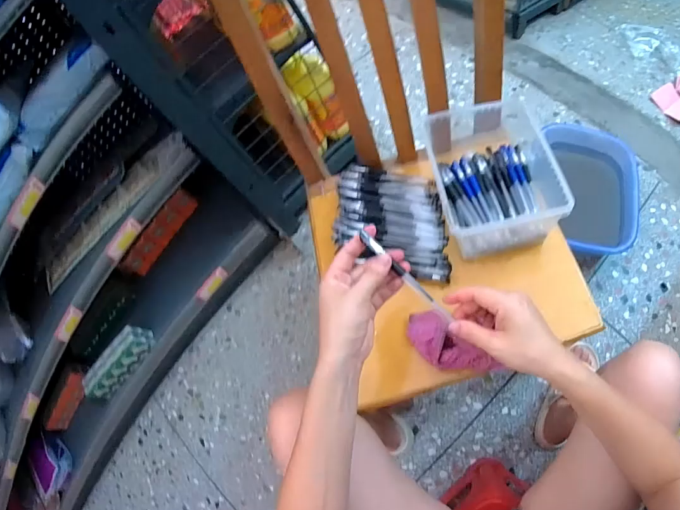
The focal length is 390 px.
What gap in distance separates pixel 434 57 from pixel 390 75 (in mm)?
62

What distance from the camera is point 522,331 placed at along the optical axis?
12.92 inches

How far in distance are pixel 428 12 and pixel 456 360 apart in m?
0.433

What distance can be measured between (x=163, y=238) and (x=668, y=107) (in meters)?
1.595

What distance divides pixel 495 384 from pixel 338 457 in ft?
1.838

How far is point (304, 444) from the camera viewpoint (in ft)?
1.169

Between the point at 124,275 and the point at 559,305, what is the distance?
1065 millimetres

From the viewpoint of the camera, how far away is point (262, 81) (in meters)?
0.473

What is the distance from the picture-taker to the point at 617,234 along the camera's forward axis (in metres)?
0.772

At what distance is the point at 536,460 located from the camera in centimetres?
69.6

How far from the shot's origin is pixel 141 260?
3.181ft

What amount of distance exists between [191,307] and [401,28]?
797 millimetres

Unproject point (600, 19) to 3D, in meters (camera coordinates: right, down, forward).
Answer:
(0.972, -1.024, 1.117)

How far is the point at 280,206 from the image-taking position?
3.215 ft

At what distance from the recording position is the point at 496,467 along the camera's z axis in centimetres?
68.6

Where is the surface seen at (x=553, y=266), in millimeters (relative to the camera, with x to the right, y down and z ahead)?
(303, 12, 499)

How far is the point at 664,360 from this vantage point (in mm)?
324

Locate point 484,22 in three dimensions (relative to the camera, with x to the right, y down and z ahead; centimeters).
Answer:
(17.1, -32.0, 43.1)
